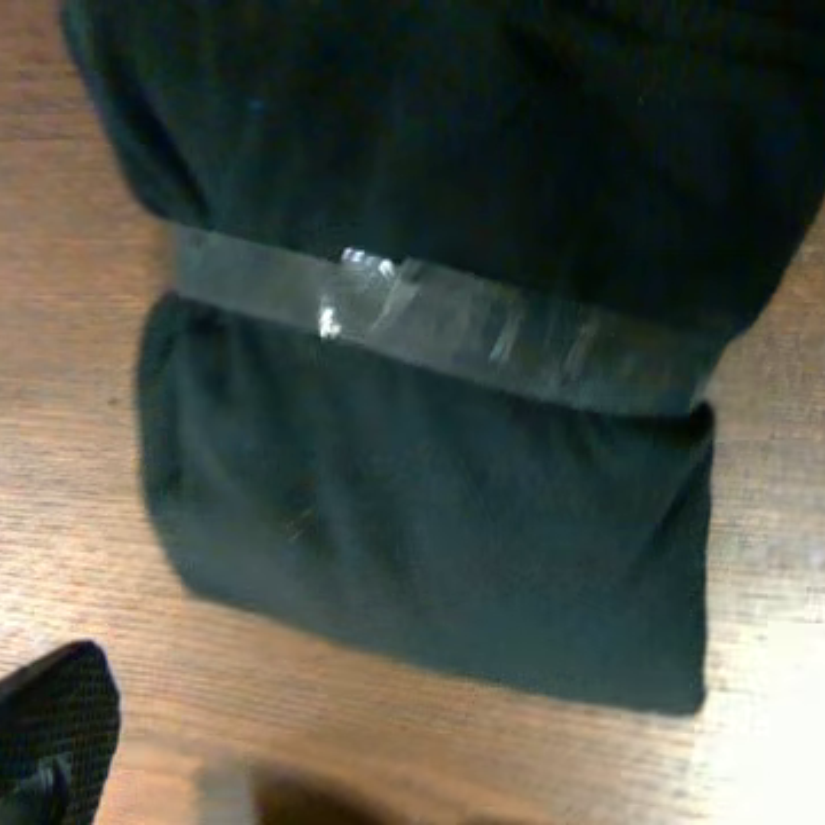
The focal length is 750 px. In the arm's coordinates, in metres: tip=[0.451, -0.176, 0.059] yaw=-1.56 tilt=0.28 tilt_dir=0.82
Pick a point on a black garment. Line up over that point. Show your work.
Black garment: pixel (574, 147)
Where the gripper would land: (512, 554)
Gap right in the image ≈ 0.009 m
Gap up in the image ≈ 0.068 m
Image right, in the arm's axes = (cos(yaw), sin(yaw)) = (cos(-1.56), sin(-1.56)) = (0.011, -1.000)
Image up, in the arm's axes = (-sin(yaw), cos(yaw)) = (1.000, 0.011)
Move = gap right × image right + gap up × image up = 0.009 × (0.011, -1.000) + 0.068 × (1.000, 0.011) = (0.068, -0.008) m
Goal = tip + move = (0.451, -0.176) + (0.068, -0.008) = (0.519, -0.184) m
Length of the move = √(0.068² + (-0.008)²) = 0.068 m
Lined up before the move (within 0.02 m)? 0.068 ≥ 0.02, so no
